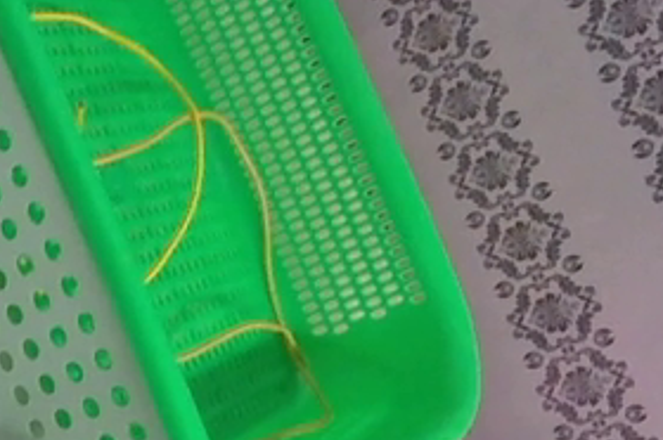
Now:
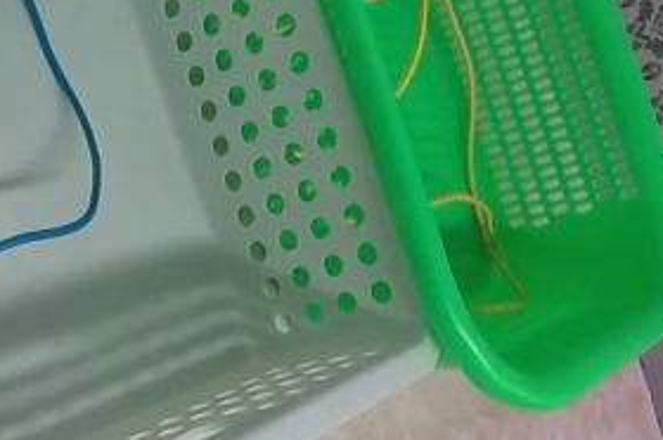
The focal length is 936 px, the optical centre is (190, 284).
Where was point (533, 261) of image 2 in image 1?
[337, 368]
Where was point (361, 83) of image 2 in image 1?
[108, 274]
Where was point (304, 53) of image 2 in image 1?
[55, 239]
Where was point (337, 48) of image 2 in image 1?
[85, 236]
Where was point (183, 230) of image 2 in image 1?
out of view
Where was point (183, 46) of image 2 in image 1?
out of view
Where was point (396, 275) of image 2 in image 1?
out of view
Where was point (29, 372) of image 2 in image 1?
out of view
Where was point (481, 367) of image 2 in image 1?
out of view
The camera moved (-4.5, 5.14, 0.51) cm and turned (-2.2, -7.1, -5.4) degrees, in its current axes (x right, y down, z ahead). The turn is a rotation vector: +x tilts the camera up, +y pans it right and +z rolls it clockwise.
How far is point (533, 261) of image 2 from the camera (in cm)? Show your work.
In image 1: (337, 368)
Lens distortion: small
Without the rotation = (337, 368) rotated by (2.2, 7.1, 5.4) degrees = (451, 353)
Disparity in y = 353 - 261 = 92 px
Pixels from centre = 353 - 284 = 69 px
Depth = (focal length * move down - pixels from centre * move ahead) / disparity = (936 * 5.14 - 69 * 0.51) / 92 = (4811.04 - 35.19) / 92 = 4775.85 / 92 = 51.9 cm
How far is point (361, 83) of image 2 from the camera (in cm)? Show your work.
In image 1: (108, 274)
Lens distortion: small
Without the rotation = (108, 274) rotated by (2.2, 7.1, 5.4) degrees = (227, 236)
Disparity in y = 236 - 83 = 153 px
Pixels from centre = 236 - 284 = -48 px
Depth = (focal length * move down - pixels from centre * move ahead) / disparity = (936 * 5.14 - (-48) * 0.51) / 153 = (4811.04 - (-24.48)) / 153 = 4835.52 / 153 = 31.6 cm
